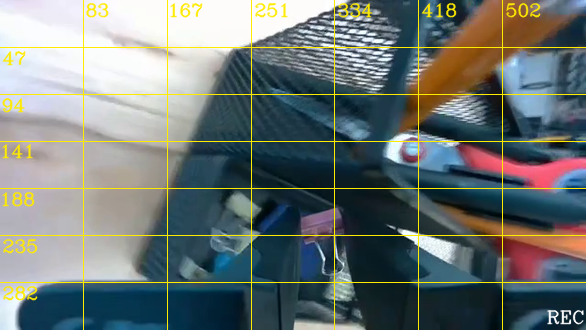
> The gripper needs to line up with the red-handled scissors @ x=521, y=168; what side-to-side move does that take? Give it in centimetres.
Right 7.5 cm
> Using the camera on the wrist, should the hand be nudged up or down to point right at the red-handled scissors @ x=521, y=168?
Up
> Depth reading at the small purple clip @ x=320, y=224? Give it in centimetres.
About 10.5 cm
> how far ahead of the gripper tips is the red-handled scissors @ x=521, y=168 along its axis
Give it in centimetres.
About 0.8 cm
